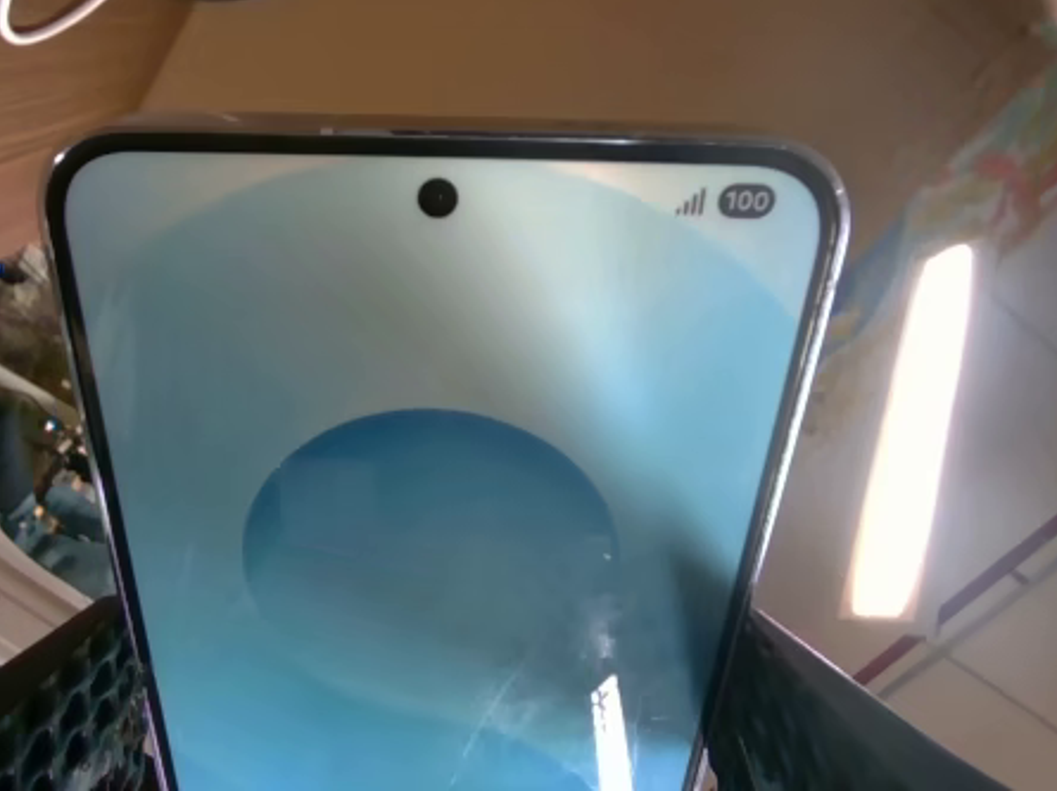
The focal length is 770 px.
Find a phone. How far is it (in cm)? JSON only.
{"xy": [445, 343], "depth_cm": 7.6}
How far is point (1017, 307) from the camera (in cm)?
258.6
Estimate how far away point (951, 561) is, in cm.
272.7
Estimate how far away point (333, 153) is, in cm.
6.9
